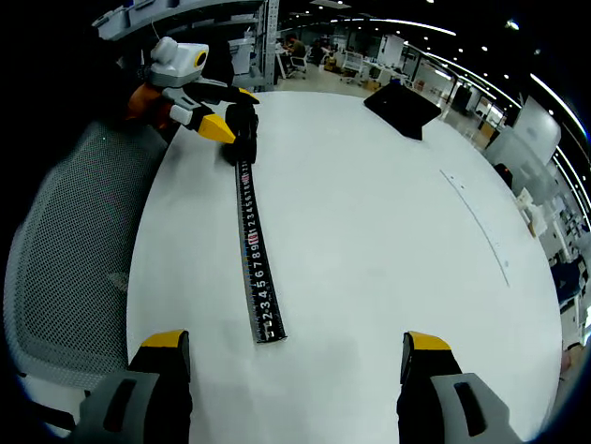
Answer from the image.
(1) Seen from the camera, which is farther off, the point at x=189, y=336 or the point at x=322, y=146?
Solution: the point at x=322, y=146
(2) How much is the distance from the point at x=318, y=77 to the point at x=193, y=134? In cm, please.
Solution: around 416 cm
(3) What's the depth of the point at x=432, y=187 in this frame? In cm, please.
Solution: around 31 cm
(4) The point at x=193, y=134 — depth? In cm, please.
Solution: around 35 cm
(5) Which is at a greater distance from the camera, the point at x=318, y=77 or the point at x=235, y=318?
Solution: the point at x=318, y=77
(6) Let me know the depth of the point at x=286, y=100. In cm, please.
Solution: around 48 cm
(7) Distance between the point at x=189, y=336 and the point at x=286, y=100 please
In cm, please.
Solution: around 56 cm
